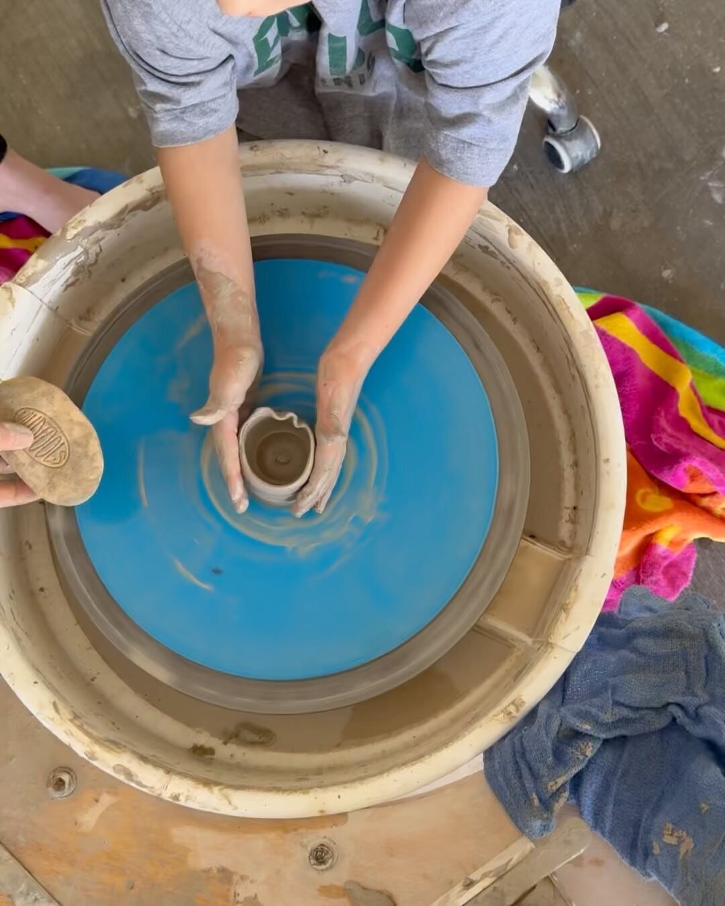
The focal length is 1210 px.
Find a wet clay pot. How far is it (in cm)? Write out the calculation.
Position in the image: (276, 455)
Edge pixels: (273, 409), (277, 505)
Size in the image = √((277 - 273)² + (505 - 409)²) = 96 px
Actual size ≈ 6.8 cm
Distance from the camera = focal length × actual size / size in the image = 1210 × 6.8 / 96 = 85.7 cm
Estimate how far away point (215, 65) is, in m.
0.792
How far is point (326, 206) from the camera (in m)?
0.936
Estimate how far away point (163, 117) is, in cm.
79.5
